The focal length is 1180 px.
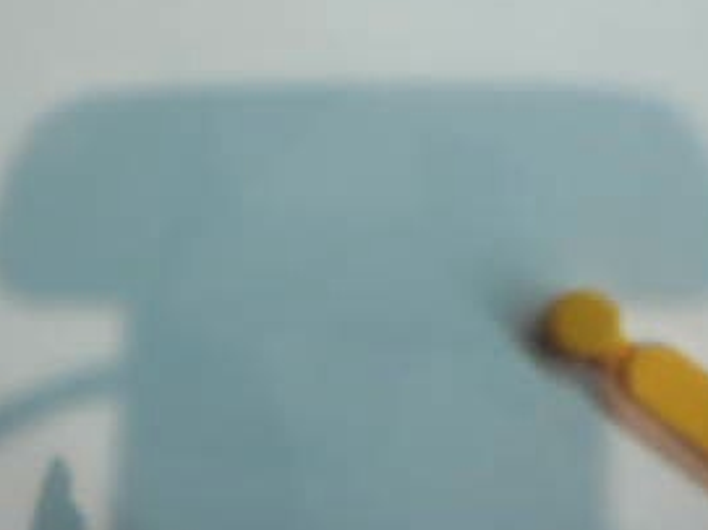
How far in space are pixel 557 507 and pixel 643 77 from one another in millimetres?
49

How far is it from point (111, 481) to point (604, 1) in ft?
0.257

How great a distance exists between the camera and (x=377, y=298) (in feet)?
0.442

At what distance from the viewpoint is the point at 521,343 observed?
134 mm

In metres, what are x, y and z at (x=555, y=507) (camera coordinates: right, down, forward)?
(0.021, 0.026, 0.132)

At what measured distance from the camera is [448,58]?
0.138m

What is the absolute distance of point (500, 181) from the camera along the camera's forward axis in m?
0.136

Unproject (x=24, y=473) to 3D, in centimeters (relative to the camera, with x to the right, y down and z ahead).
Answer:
(-3.7, 2.3, 13.3)

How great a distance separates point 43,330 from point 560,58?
0.220ft

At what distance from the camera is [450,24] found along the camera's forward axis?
138 mm

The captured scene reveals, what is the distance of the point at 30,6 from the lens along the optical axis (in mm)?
139

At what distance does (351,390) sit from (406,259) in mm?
16

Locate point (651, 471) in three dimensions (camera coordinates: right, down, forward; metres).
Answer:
(0.031, 0.022, 0.132)

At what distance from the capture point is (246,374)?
0.134 meters

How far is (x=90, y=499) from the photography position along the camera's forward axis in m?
0.133

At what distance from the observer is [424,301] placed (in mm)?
134

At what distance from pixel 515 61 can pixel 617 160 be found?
0.016 metres
